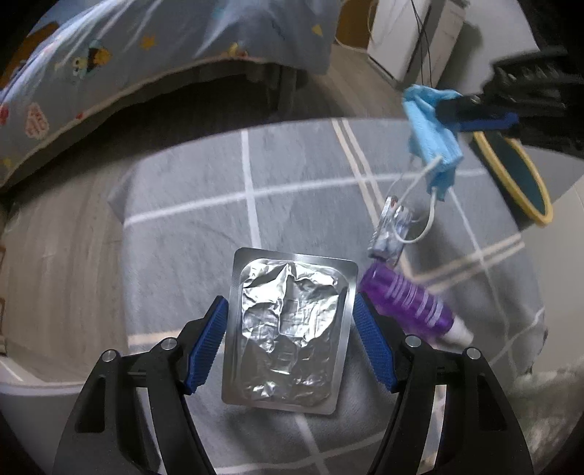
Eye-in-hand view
**Point to a silver foil blister pack, then give the depth in inches.**
(288, 336), 4.5 in

